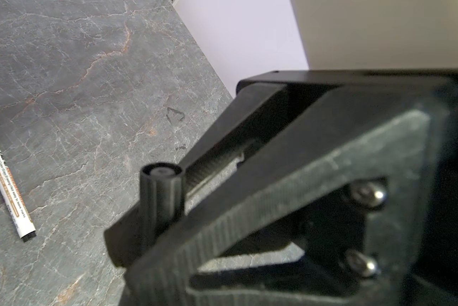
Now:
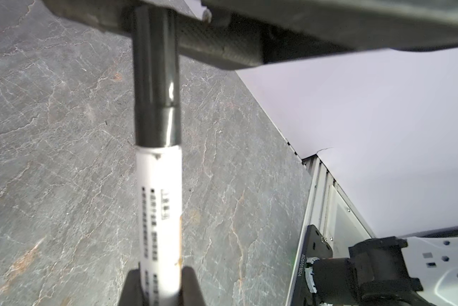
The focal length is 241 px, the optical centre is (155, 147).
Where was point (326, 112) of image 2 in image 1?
hidden
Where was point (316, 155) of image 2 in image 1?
hidden
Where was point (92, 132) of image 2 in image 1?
[129, 180]
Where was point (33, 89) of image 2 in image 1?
[85, 140]
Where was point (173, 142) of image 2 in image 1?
moved
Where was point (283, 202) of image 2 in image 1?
hidden
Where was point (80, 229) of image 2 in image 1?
[113, 269]
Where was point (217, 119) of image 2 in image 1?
hidden
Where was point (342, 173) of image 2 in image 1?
hidden
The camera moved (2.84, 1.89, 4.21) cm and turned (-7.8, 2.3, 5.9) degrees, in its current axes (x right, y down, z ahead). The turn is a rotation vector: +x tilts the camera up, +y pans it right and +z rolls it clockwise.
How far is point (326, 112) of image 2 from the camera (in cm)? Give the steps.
Same point in image 1: hidden, so can't triangulate
Estimated depth ≈ 55.9 cm
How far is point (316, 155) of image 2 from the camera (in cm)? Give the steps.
Same point in image 1: hidden, so can't triangulate
Estimated depth ≈ 63.2 cm
